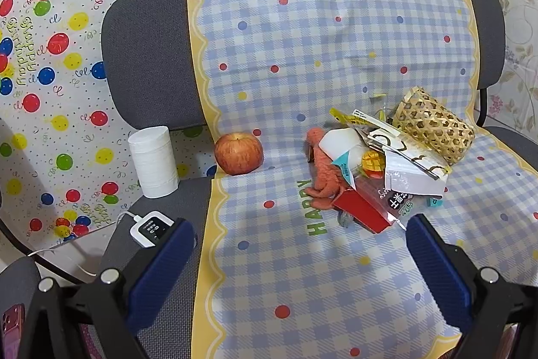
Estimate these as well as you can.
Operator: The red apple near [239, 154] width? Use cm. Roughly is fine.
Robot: 8 centimeters.
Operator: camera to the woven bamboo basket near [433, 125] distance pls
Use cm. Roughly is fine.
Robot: 39 centimeters.
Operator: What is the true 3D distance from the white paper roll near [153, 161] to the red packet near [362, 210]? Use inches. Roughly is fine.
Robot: 13 inches.
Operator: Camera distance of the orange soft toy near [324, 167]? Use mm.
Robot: 347 millimeters.
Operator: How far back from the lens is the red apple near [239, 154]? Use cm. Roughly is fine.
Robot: 42 centimeters.
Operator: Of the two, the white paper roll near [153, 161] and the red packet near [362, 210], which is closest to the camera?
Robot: The red packet.
